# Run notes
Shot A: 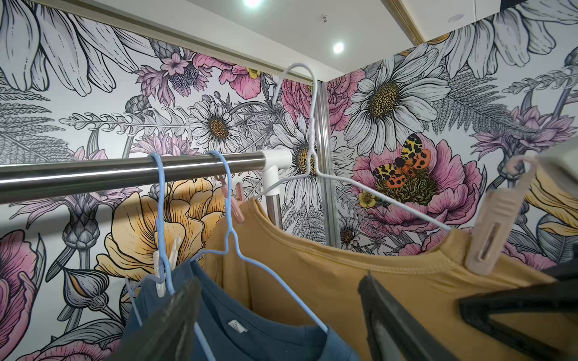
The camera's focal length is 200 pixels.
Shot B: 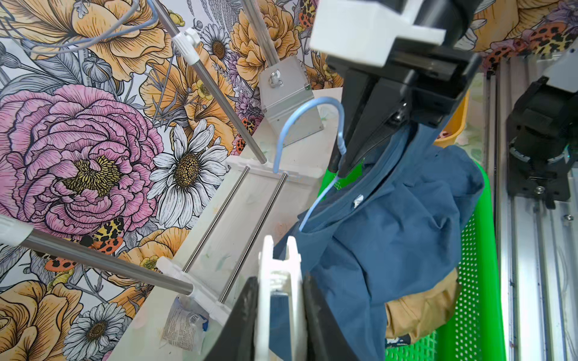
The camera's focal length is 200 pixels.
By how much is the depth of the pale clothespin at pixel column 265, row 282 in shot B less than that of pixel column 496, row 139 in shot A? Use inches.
14.0

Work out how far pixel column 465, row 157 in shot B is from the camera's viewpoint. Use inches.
13.7

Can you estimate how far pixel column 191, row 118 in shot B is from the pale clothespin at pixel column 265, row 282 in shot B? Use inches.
26.2

